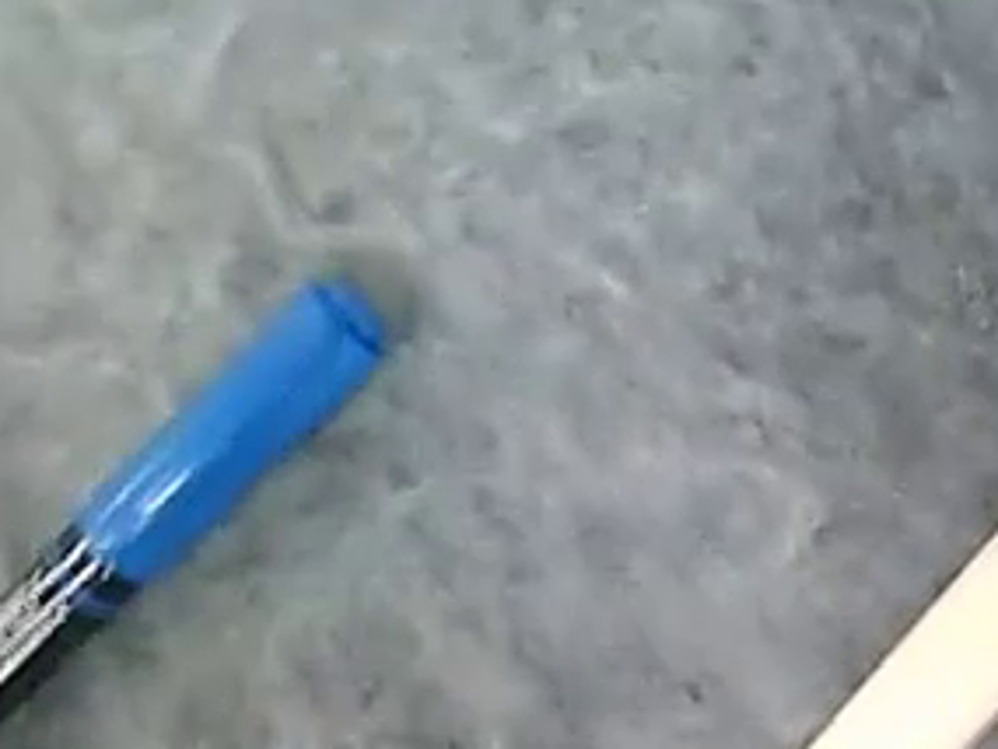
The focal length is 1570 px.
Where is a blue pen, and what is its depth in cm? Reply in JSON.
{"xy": [320, 344], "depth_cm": 17.9}
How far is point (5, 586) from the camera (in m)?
0.20
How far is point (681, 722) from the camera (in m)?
0.18
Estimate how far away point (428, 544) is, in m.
0.18
